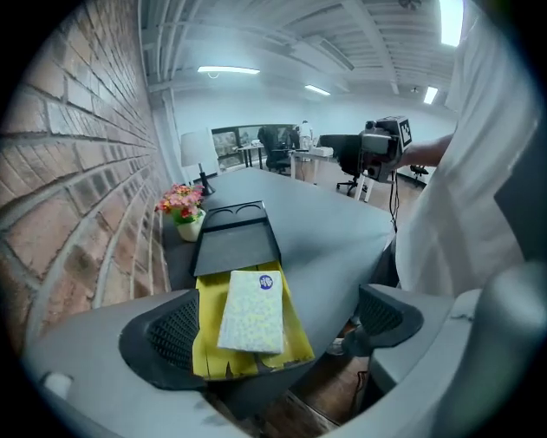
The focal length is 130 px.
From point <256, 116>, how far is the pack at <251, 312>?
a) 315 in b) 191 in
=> b
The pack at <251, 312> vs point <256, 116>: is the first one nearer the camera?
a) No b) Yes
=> b
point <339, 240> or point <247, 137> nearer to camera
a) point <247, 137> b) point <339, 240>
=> b
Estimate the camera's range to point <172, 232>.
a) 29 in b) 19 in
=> b
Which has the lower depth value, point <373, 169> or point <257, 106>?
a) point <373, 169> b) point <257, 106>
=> a
